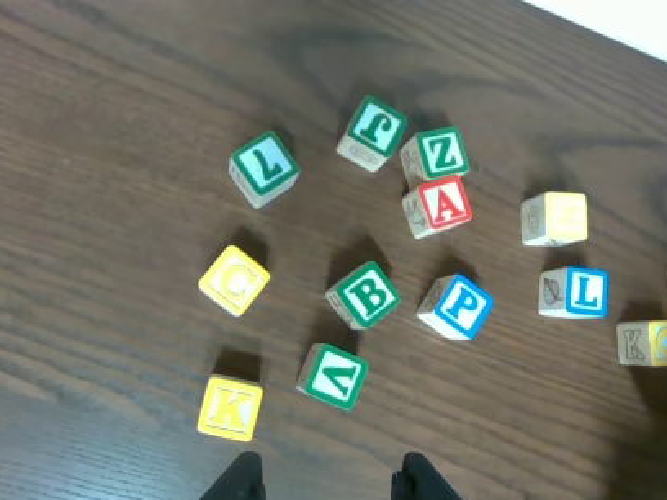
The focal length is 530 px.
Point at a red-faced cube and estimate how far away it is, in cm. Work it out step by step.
Pixel: (437, 205)
Endpoints: (407, 215), (466, 195)
Size in pixels = √((466 - 407)² + (215 - 195)²) = 62 px
Actual size ≈ 3.8 cm
Distance from the camera = focal length · actual size / size in pixels = 530 · 3.8 / 62 = 32.5 cm
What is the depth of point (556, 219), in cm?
34.1
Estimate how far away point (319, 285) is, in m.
0.34
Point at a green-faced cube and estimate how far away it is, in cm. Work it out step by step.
Pixel: (262, 165)
Endpoints: (238, 185), (289, 152)
Size in pixels = √((289 - 238)² + (185 - 152)²) = 61 px
Actual size ≈ 3.5 cm
Distance from the camera = focal length · actual size / size in pixels = 530 · 3.5 / 61 = 30.4 cm
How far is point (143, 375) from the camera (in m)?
0.31
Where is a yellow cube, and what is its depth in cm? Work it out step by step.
Pixel: (232, 283)
Endpoints: (212, 263), (256, 298)
Size in pixels = √((256 - 212)² + (298 - 263)²) = 56 px
Actual size ≈ 3.1 cm
Distance from the camera = focal length · actual size / size in pixels = 530 · 3.1 / 56 = 29.3 cm
